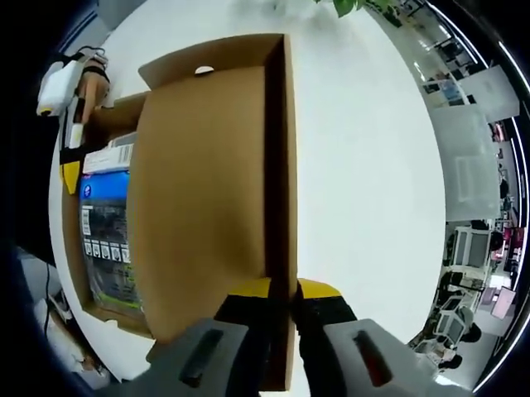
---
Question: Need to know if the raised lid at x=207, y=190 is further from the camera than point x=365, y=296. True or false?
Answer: False

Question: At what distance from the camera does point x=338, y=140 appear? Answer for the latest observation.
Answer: Approximately 11.2 inches.

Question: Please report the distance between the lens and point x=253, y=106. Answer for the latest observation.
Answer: I'd estimate 5.2 inches.

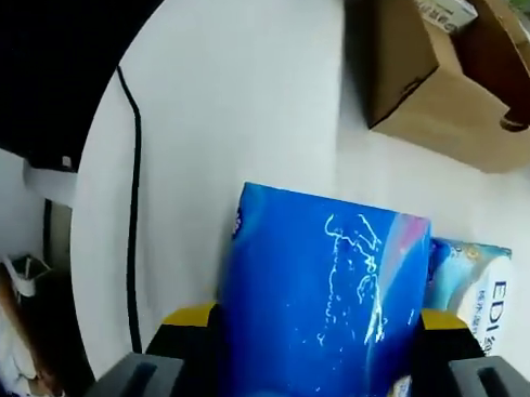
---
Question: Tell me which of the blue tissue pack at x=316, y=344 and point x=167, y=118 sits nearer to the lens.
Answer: The blue tissue pack at x=316, y=344, by the look of it.

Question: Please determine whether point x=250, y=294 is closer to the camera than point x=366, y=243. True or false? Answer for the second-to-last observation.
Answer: True

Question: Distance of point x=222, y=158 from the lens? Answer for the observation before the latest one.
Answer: About 5.1 inches from the camera.

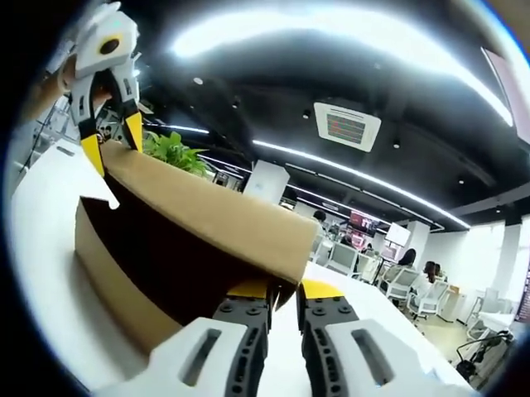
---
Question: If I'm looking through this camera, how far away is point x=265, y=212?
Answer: Close to 4.1 inches.

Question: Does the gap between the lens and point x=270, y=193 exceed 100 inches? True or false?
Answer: True

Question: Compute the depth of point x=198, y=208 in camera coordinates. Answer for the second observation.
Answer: Depth: 6.4 inches.

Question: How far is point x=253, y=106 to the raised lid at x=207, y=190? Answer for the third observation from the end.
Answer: Roughly 3.2 inches.

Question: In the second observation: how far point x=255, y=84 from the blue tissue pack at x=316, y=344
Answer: Somewhere around 7.2 inches.

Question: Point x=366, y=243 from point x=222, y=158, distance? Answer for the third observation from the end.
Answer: Close to 11.4 inches.

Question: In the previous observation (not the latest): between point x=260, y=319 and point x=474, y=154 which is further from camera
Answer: Looks like point x=474, y=154.

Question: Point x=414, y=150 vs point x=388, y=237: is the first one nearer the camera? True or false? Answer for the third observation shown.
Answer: True

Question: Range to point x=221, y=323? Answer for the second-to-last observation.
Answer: 3.5 inches from the camera.

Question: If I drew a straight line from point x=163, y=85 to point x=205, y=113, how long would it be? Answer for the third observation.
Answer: Estimated: 53.3 inches.

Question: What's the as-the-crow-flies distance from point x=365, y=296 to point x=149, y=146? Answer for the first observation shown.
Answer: The distance is about 17.0 inches.

